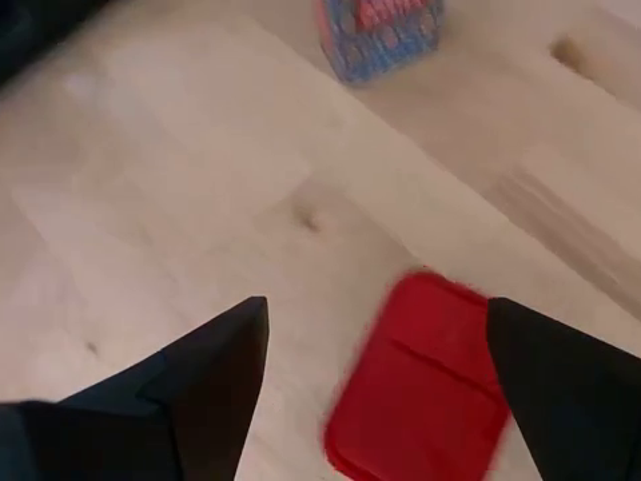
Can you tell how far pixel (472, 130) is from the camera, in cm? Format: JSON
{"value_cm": 23.5}
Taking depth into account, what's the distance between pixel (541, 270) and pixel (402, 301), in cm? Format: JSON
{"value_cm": 11.0}
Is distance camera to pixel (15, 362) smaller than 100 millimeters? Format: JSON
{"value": false}
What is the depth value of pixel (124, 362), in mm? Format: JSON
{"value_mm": 226}
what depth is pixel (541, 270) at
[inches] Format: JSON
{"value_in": 8.0}
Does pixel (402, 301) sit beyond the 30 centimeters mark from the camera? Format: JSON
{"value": false}
